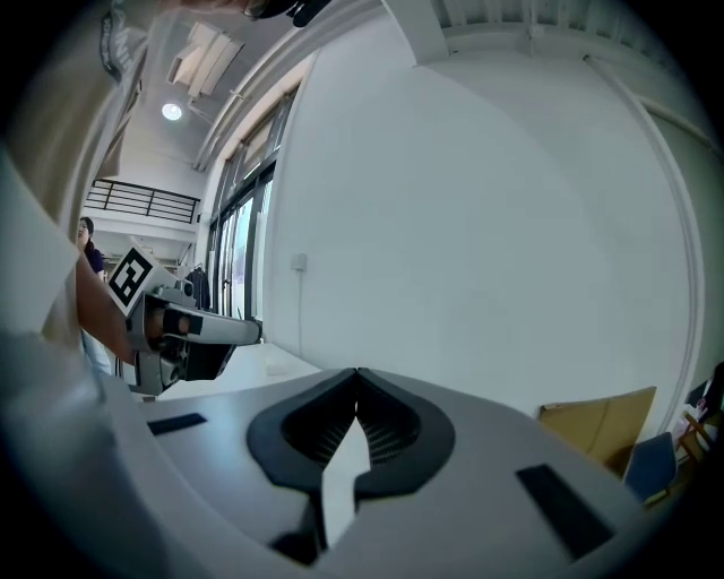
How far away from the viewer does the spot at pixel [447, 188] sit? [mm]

500

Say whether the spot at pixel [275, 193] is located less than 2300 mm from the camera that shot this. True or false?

True.

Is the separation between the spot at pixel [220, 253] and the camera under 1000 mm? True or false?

False.

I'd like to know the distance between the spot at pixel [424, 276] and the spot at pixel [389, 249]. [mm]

161

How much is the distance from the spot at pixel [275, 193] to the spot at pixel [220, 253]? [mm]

2478

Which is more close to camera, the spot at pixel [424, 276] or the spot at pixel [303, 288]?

spot at pixel [424, 276]

